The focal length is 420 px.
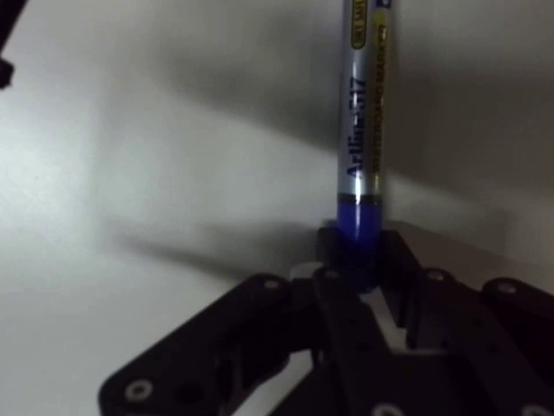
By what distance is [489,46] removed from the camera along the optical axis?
0.180 m

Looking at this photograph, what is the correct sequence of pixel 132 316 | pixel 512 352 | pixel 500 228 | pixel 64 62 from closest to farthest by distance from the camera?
pixel 512 352, pixel 64 62, pixel 132 316, pixel 500 228

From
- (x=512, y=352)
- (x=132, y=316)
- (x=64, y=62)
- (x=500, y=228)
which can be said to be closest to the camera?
(x=512, y=352)

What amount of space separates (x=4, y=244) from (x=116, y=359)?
0.206ft

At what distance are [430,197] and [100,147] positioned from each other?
13.8 cm

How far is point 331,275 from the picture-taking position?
0.126m

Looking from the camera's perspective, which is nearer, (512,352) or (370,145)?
(512,352)

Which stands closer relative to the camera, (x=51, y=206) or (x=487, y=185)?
(x=51, y=206)

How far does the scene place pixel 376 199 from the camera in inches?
6.27

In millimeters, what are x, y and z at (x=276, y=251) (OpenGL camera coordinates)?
(0, -18, -180)

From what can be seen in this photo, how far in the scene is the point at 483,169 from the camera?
19.0 cm

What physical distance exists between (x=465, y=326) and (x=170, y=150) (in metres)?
0.119

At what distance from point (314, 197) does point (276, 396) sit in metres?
0.090

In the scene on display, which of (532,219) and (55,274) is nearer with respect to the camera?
(55,274)

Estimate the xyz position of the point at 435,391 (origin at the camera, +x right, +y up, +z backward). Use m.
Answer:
(0.032, -0.037, -0.085)

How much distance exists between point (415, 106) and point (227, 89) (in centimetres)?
7.9

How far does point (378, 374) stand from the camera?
7.8 centimetres

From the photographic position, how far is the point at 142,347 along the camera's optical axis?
17.7 centimetres

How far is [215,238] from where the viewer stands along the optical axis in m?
0.174

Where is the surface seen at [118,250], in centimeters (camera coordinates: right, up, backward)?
(-6.2, -1.7, -16.8)

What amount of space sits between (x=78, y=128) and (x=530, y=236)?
0.668 ft

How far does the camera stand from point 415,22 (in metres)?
0.172

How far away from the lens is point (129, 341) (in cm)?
17.6
